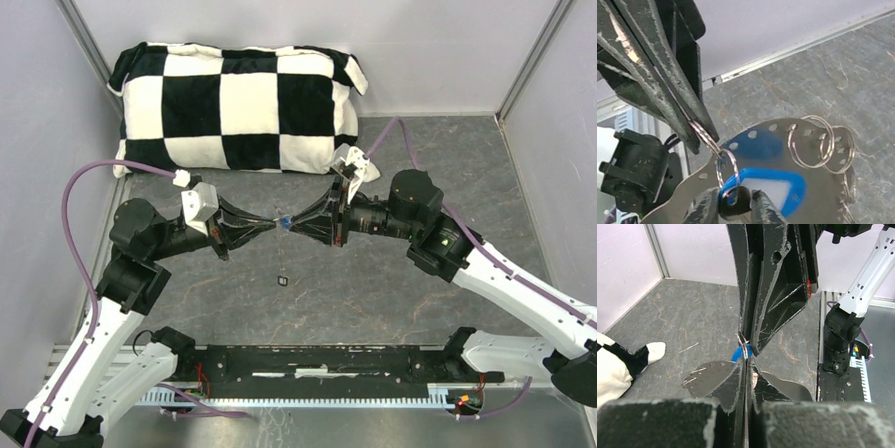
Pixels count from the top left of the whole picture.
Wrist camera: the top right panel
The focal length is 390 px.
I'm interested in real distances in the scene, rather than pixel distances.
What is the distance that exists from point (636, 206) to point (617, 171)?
5.7 centimetres

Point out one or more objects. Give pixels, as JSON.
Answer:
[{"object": "blue-headed key", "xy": [769, 186]}]

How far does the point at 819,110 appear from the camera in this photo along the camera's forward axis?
61.8 cm

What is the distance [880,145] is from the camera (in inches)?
21.42

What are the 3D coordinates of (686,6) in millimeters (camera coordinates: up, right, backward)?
(54, -31, -210)

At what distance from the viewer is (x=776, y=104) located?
0.655 m

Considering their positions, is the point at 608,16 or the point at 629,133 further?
the point at 629,133

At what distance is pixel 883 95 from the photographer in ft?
1.970

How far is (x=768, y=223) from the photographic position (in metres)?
0.106

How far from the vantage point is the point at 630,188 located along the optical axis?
46.2 centimetres

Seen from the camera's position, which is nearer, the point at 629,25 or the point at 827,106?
the point at 629,25

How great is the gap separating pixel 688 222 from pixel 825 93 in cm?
55.6

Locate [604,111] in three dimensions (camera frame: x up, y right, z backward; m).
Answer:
(0.000, -0.280, -0.777)

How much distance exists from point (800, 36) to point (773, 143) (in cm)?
65.9

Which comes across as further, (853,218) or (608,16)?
(853,218)

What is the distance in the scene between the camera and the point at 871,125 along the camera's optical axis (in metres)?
0.570

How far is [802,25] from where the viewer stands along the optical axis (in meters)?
0.789

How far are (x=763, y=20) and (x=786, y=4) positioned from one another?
5.1 cm
